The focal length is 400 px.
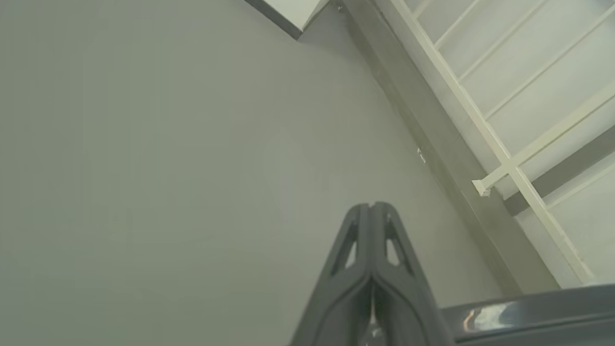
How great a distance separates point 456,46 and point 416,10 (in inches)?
8.09

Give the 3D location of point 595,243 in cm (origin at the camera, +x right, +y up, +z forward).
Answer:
(76.3, -19.6, 94.2)

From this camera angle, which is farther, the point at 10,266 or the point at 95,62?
the point at 95,62

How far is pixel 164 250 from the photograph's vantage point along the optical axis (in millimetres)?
735

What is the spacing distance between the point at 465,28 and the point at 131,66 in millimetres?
936

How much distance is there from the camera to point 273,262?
31.84 inches

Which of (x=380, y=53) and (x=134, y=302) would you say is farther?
(x=380, y=53)

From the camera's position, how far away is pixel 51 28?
90.8cm

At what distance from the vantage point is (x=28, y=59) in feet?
2.75

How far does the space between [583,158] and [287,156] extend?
0.78m

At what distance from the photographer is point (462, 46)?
1.17m

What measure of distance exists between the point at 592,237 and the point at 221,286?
0.93 metres

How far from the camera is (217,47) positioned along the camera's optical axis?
112.9 cm

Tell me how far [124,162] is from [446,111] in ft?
3.12

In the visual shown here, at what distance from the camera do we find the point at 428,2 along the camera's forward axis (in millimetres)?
1234

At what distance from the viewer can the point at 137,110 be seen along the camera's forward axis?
883 mm

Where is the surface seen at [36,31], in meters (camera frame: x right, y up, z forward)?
(-0.554, 0.293, 0.884)

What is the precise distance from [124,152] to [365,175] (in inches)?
22.45

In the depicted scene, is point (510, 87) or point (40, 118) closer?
point (40, 118)

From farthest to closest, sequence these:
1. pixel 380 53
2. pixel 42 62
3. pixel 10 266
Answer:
pixel 380 53 → pixel 42 62 → pixel 10 266

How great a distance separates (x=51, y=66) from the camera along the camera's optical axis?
85.4cm

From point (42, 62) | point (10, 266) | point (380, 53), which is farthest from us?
point (380, 53)

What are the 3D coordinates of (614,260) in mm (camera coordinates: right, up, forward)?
(795, -236, 911)
